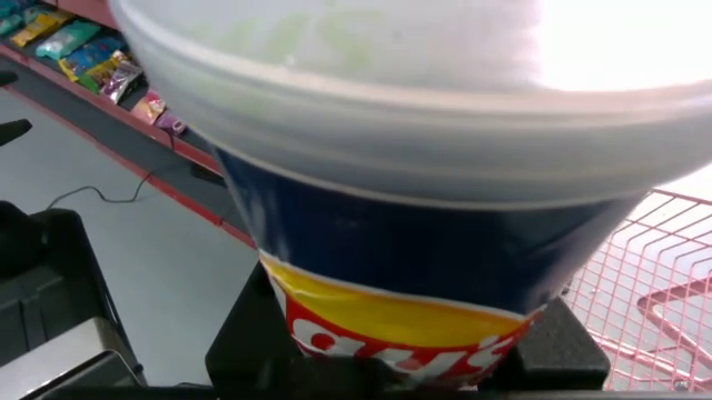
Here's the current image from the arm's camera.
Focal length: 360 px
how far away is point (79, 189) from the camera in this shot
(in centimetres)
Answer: It's roughly 161.5 centimetres from the lens.
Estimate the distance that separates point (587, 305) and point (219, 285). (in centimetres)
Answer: I get 110.4 centimetres.
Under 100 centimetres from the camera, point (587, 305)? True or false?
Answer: True.
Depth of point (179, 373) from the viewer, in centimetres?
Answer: Estimated at 115.9 centimetres.
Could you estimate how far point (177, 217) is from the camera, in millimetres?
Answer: I'd estimate 1449 millimetres.
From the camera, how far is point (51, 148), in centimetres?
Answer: 177.5 centimetres or so.
